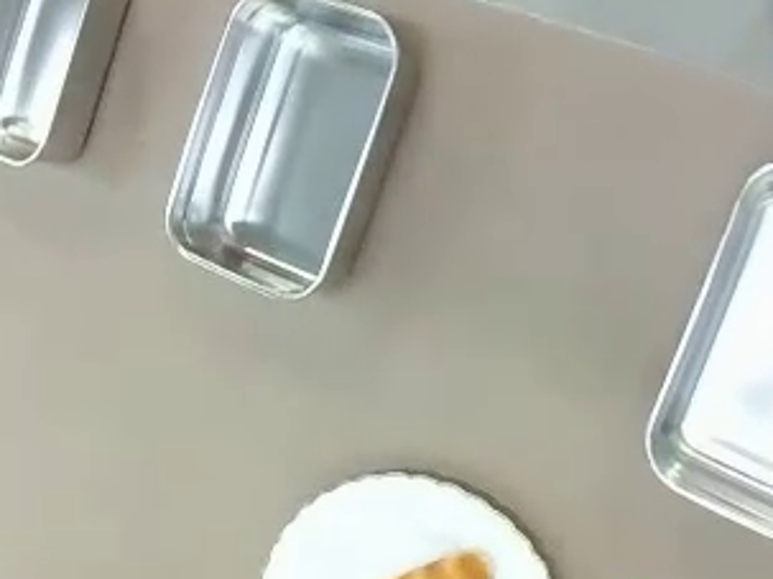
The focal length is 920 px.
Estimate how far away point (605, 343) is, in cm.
53.0
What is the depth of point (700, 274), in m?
0.498
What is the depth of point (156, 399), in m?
0.695
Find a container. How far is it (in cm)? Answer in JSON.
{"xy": [292, 139], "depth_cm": 61.6}
